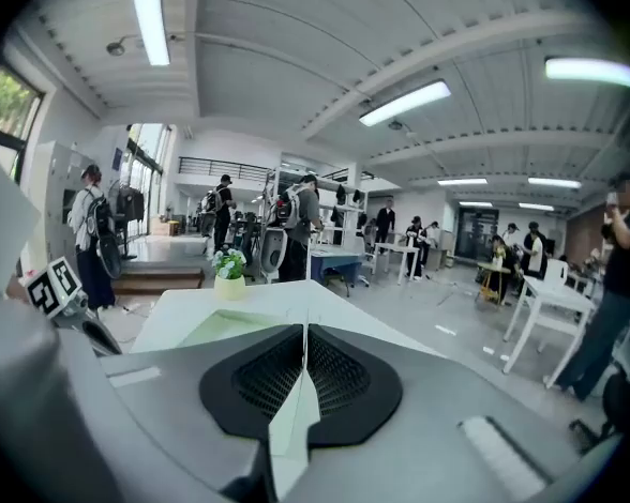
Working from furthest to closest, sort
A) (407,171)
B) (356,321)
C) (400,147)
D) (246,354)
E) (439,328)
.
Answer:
1. (407,171)
2. (400,147)
3. (439,328)
4. (356,321)
5. (246,354)

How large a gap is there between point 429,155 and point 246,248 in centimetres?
418.8

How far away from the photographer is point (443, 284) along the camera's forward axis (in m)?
3.161

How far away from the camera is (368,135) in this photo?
2.690 m

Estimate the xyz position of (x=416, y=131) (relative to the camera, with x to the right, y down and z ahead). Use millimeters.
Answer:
(1831, -2127, 2213)

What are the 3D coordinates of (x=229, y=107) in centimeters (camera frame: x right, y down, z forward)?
(-136.5, -233.6, 188.1)

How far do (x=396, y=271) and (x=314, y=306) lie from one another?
13.566ft

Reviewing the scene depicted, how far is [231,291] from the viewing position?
56.0 centimetres

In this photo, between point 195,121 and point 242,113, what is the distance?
2.652ft

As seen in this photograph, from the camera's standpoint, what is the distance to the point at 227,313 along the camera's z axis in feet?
1.306

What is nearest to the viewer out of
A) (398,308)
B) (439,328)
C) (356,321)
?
(356,321)

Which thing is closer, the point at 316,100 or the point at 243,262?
the point at 243,262

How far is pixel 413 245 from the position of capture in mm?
3406

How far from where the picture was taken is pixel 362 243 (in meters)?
3.243

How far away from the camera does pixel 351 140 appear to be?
2971 mm

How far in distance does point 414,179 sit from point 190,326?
5.896 meters

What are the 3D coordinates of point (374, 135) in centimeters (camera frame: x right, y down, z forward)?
(117.9, -225.3, 265.0)

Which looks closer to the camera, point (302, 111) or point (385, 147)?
point (302, 111)

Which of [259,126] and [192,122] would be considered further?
[259,126]

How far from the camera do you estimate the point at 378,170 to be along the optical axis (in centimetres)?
405.4

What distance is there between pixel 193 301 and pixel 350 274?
82.01 inches

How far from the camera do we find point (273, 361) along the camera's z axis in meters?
0.078

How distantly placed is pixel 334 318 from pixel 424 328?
5.919 feet
